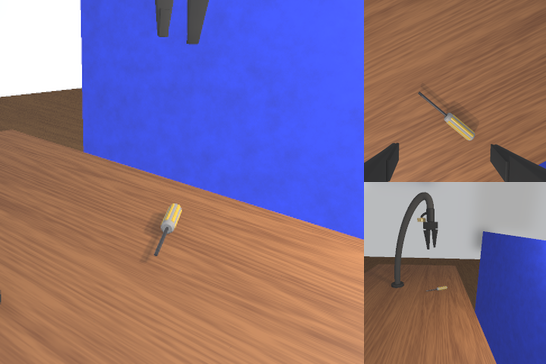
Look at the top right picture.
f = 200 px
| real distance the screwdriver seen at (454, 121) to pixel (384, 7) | 30 cm. |
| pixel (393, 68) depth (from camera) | 44 cm. |
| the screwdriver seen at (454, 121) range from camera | 45 cm. |
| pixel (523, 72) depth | 49 cm. |
